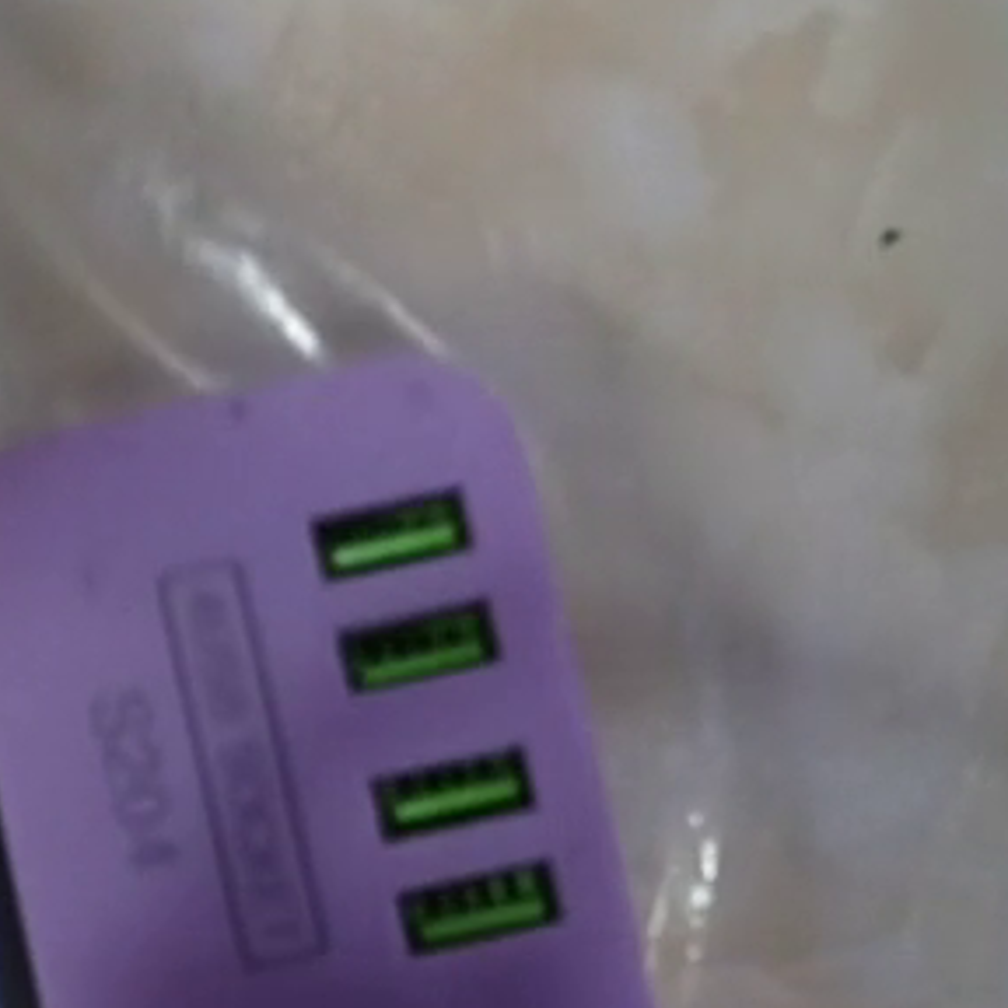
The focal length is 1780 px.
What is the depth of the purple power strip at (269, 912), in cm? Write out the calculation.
Actual size ~ 4.8 cm
Opposite edges: (36, 963), (614, 838)
Apparent size = sqrt((614 - 36)**2 + (963 - 838)**2) = 591 px
Distance = focal length * actual size / apparent size = 1780 * 4.8 / 591 = 14.5 cm
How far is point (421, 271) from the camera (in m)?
0.178
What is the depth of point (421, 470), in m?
0.145
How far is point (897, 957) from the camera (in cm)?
17.1
